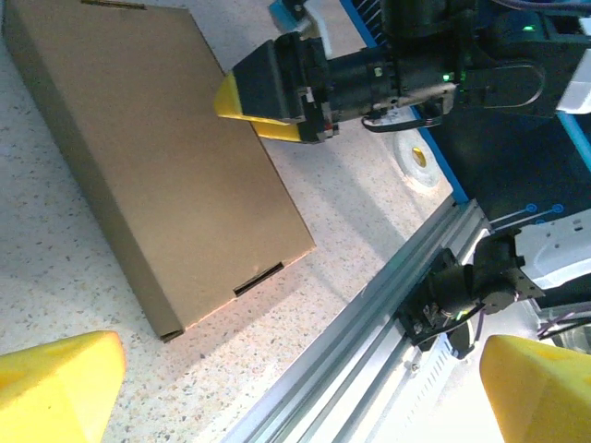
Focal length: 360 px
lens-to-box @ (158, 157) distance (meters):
0.286
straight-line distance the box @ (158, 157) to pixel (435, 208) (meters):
0.516
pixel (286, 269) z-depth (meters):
0.394
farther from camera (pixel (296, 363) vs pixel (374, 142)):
pixel (374, 142)
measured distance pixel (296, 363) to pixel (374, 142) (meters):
0.387
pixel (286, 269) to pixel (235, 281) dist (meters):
0.110
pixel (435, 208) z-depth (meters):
0.651
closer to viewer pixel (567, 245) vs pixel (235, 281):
pixel (235, 281)
